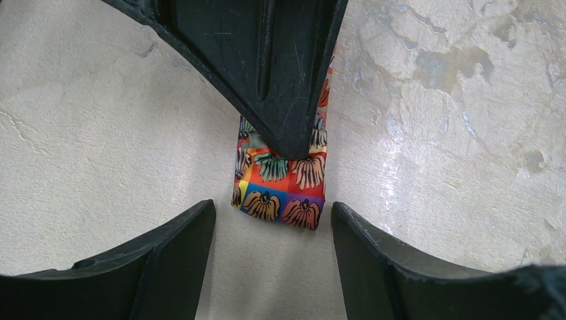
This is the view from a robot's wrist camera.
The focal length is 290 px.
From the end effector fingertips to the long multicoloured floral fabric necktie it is 0.02 m.
